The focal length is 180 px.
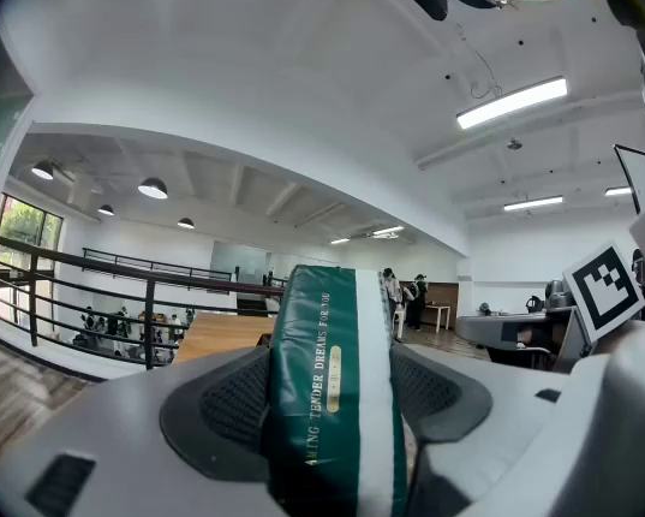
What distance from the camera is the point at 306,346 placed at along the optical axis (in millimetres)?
87

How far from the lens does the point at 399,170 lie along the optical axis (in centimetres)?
272.0

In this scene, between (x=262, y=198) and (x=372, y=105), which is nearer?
(x=372, y=105)

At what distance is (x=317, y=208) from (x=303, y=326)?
6.169 metres

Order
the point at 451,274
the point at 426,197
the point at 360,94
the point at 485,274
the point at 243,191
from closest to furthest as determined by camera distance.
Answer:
the point at 360,94
the point at 426,197
the point at 485,274
the point at 451,274
the point at 243,191

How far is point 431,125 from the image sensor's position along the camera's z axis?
2.205m

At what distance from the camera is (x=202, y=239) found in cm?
589.1

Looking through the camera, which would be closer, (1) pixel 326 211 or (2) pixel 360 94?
(2) pixel 360 94

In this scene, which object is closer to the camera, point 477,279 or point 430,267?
point 477,279

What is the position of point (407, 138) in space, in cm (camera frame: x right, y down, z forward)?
(144.9, -207.1, 259.7)

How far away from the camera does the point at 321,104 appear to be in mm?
1987

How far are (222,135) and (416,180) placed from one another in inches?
122.51

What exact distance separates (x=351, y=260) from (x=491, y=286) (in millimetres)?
5047

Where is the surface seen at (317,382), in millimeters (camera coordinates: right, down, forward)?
(-3, 61, 78)

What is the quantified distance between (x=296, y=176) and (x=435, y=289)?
5251 mm

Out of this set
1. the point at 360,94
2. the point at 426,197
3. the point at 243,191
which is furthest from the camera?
the point at 243,191

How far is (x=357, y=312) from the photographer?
0.097 metres

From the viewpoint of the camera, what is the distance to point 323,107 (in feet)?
6.584

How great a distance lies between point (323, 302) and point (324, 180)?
2.024m

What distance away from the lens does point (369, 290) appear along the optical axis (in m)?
0.104

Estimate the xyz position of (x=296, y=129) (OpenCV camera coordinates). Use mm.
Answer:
(-311, -1468, 1798)

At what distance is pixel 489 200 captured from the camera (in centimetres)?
322.5

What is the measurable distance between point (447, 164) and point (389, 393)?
407.9 cm
